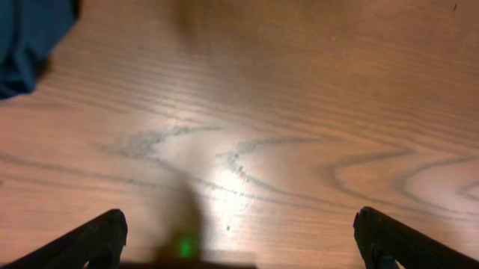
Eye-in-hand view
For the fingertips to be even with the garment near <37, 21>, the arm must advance 11.3 centimetres.
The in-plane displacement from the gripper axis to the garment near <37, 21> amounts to 14.0 centimetres to the left and 7.0 centimetres up.
